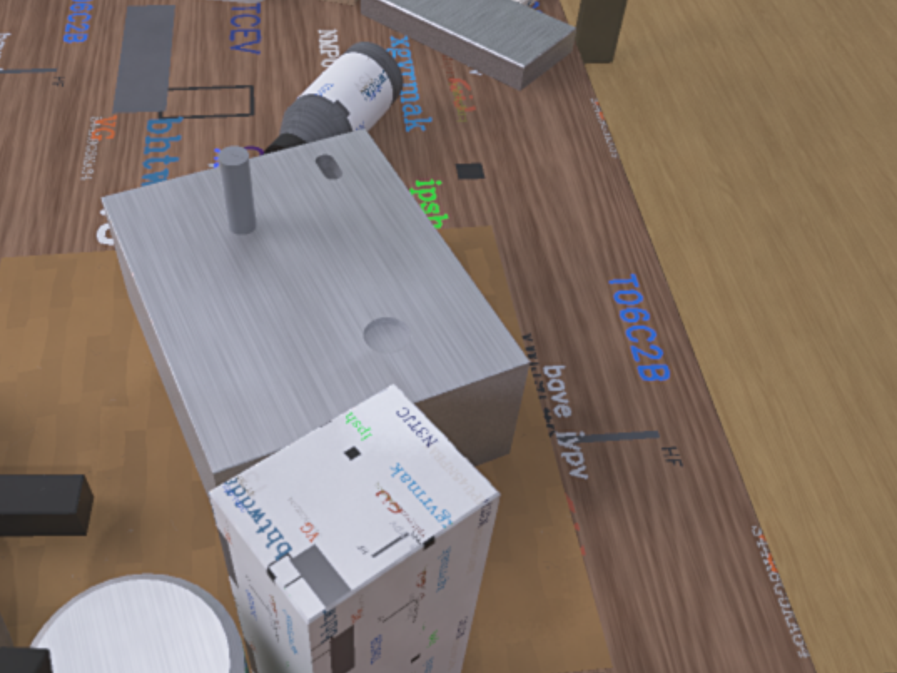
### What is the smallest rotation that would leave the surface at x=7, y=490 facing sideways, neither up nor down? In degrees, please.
90 deg.

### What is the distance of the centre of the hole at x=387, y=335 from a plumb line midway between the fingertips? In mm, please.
237 mm.

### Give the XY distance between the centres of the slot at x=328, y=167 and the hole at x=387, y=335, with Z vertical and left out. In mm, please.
121 mm.

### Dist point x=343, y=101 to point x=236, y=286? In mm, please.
196 mm.

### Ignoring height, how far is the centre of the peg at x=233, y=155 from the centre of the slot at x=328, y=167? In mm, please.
61 mm.

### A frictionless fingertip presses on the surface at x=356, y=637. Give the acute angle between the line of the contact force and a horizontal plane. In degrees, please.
0 deg.

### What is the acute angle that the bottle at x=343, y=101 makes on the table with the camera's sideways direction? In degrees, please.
64 deg.

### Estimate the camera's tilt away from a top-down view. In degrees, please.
42 deg.

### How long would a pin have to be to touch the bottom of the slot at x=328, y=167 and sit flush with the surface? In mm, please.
9 mm.

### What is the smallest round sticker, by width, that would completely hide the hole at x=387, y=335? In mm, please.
22 mm.

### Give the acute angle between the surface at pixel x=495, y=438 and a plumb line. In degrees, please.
0 deg.

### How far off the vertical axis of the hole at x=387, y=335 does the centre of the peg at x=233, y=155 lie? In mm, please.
101 mm.

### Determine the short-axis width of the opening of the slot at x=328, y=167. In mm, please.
10 mm.

